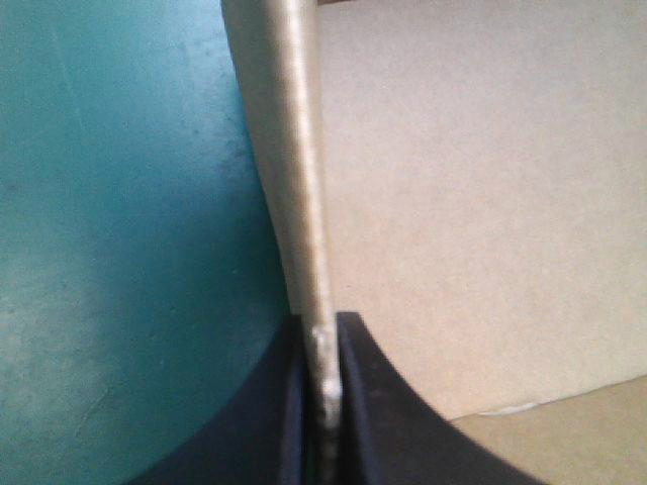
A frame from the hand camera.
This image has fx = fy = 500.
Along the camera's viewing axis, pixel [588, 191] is 24 cm out.
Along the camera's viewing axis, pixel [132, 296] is 21 cm out.
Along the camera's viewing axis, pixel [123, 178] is 21 cm out.
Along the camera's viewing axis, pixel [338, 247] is 22 cm out.
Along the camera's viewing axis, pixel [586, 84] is 23 cm out.
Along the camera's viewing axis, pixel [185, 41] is 21 cm out.
